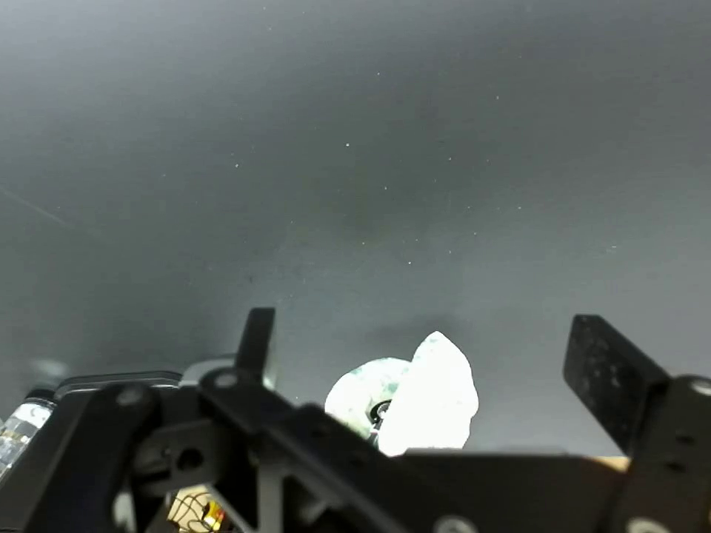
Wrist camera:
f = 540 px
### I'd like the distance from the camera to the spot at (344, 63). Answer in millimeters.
498 mm

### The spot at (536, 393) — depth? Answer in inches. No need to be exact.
28 in

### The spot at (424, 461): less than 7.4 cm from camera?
no

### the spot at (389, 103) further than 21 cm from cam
yes

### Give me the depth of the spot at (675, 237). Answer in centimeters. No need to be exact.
56 cm

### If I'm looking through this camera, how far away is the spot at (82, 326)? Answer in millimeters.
739 mm

